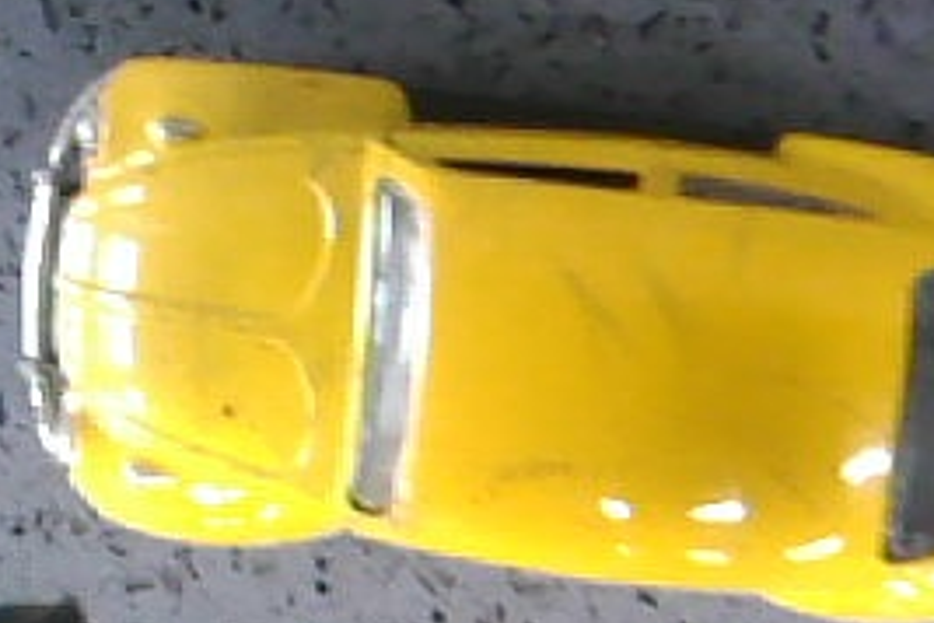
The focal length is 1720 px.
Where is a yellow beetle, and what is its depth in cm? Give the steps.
Pixel: (834, 379)
Edges: (560, 571), (613, 136)
Size in pixels = √((613 − 560)² + (571 − 136)²) = 438 px
True size ≈ 4.0 cm
Depth = focal length × true size ÷ size in pixels = 1720 × 4.0 ÷ 438 = 15.7 cm
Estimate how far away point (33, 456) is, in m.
0.193
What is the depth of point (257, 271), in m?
0.163
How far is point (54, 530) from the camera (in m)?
0.193
